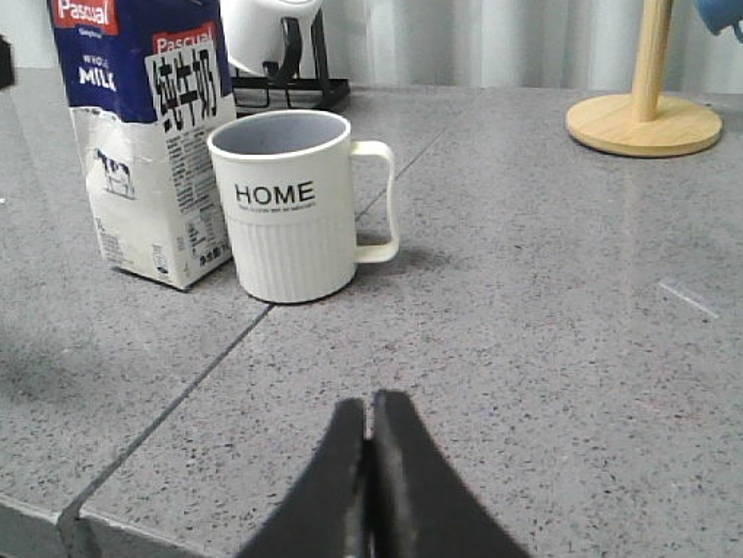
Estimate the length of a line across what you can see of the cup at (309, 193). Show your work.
Real size ~ 11.5 cm
Endpoints: (291, 109), (332, 292)
Size in the image = sqrt((332 - 291)**2 + (292 - 109)**2) = 188 px
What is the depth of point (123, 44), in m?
0.38
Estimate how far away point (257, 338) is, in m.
0.41
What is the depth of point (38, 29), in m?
1.03
